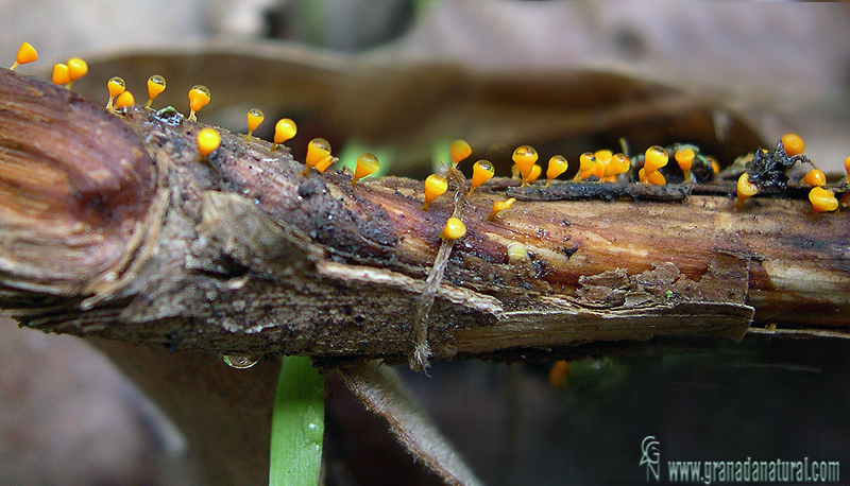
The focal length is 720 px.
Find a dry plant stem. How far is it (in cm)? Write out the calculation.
Location: (435, 279)
Endpoints: (413, 368), (460, 173)
Size in pixels = √((460 - 413)² + (368 - 173)²) = 201 px
True size ≈ 1.1 cm
Distance from the camera = focal length × true size / size in pixels = 720 × 1.1 / 201 = 3.9 cm
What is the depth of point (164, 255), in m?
0.04
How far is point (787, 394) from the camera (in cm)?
5.9
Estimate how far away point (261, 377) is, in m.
0.05
